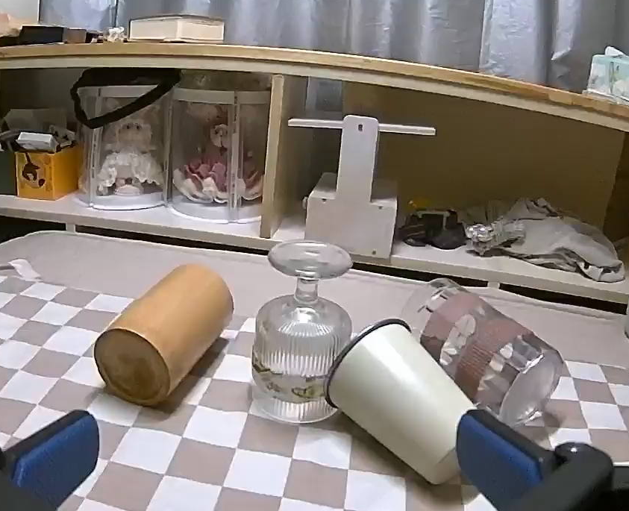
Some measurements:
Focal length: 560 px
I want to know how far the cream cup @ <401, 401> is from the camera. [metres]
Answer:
0.363 m
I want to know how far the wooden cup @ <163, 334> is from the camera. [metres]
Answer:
0.397 m
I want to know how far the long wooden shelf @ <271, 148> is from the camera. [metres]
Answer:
0.809 m
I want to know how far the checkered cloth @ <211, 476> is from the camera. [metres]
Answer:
0.349 m
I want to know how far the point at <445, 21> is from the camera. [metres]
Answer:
0.994 m
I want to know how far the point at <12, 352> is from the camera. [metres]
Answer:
0.444 m
